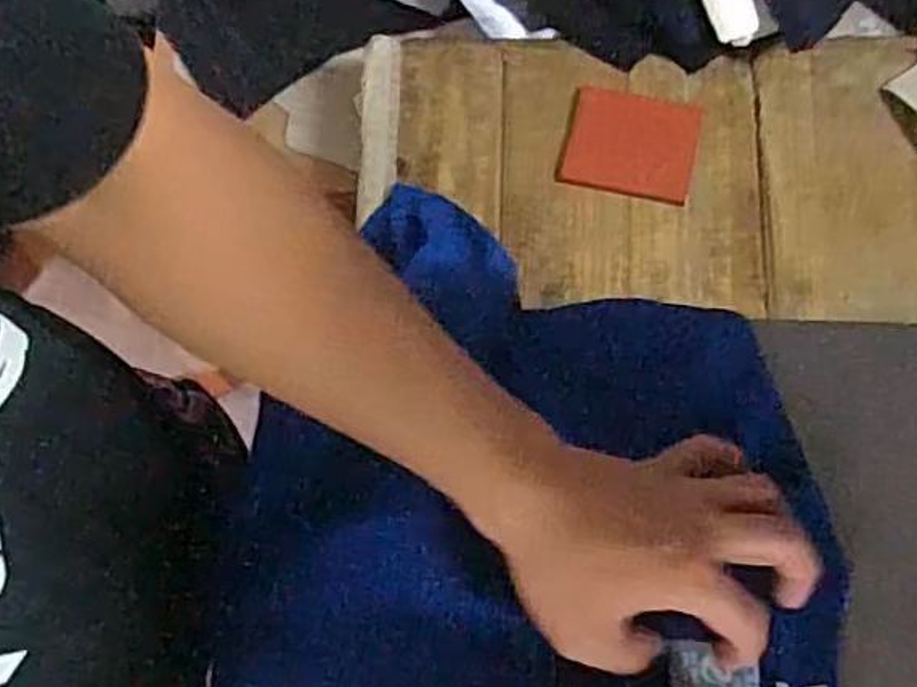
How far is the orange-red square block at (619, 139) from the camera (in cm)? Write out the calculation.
Endpoints: (566, 131), (696, 157)
True span ≈ 9.5 cm
Span in the image = √((696 − 566)² + (157 − 131)²) = 133 px
Focal length ≈ 900 px
Depth = focal length × true span / span in the image = 900 × 9.5 / 133 = 64.3 cm
